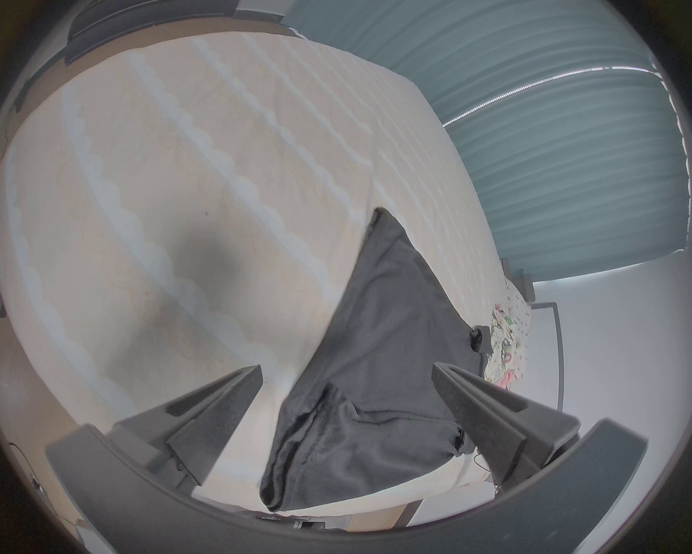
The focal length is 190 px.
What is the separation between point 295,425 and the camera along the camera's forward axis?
112 millimetres

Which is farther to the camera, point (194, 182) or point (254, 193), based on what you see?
point (254, 193)

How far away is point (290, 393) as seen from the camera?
11.9cm

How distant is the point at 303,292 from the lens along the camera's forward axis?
14.1cm

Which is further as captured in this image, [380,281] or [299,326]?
[380,281]

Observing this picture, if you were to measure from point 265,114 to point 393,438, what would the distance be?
363 millimetres

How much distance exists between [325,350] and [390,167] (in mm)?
274

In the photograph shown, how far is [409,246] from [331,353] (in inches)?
6.68

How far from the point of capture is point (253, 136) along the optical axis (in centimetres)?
12.8

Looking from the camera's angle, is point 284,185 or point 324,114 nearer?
point 284,185

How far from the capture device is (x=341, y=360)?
148mm

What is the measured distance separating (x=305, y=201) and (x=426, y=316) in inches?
8.58

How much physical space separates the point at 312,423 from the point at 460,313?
0.378 meters

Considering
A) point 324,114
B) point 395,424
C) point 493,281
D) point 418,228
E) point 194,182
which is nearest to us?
point 194,182

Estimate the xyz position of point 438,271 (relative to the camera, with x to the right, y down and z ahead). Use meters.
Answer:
(0.167, -0.010, 0.312)

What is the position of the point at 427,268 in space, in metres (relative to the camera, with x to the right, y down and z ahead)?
(0.123, -0.012, 0.267)

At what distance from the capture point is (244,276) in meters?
0.114

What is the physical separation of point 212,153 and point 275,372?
0.540ft

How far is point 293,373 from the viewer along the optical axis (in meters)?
0.124

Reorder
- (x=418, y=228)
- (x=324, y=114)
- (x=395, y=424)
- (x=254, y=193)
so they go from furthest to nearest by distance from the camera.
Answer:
(x=418, y=228), (x=324, y=114), (x=395, y=424), (x=254, y=193)

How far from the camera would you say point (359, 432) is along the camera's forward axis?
5.48 inches

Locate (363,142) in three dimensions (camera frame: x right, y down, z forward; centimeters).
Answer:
(2.7, -19.2, 23.3)

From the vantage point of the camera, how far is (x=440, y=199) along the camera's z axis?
39.0cm
